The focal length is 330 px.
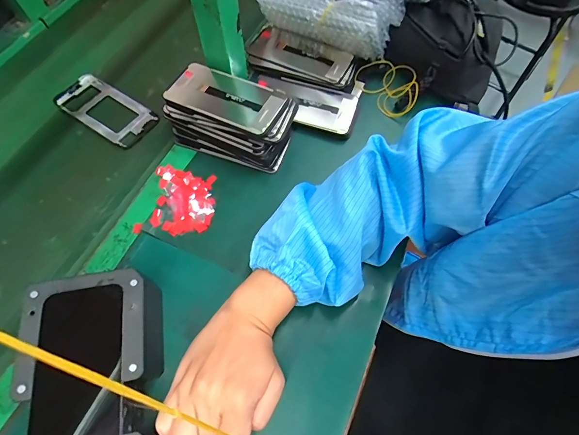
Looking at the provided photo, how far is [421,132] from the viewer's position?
1.111ft

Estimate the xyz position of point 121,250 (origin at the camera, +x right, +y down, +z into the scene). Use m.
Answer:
(-0.206, 0.041, 0.408)

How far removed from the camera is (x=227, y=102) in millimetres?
432

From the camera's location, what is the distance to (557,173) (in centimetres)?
23.5

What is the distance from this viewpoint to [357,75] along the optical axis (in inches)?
20.18

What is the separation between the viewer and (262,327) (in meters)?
0.320

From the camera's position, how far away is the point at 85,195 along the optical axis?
45.6 centimetres

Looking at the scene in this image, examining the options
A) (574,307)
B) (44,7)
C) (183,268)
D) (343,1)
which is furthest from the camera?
(44,7)

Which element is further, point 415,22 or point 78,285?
point 415,22

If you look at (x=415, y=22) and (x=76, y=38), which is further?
(x=76, y=38)

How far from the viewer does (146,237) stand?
16.24 inches

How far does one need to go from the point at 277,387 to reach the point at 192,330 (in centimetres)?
13.3

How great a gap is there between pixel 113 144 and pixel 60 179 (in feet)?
0.279

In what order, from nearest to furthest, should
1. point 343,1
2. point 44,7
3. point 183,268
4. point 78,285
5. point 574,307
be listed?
point 574,307 → point 78,285 → point 183,268 → point 343,1 → point 44,7

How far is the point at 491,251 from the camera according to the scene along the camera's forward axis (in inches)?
10.73

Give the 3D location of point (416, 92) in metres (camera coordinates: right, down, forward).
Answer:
(0.181, -0.178, 0.477)

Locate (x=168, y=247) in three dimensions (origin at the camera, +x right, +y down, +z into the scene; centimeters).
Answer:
(-14.8, 3.7, 40.9)

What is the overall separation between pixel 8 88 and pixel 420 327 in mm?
691

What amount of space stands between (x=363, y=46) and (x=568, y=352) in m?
0.427

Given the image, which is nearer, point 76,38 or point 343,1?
point 343,1

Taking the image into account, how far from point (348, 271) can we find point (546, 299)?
0.530 feet

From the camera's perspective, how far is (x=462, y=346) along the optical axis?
0.302 m

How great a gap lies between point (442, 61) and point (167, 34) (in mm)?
439
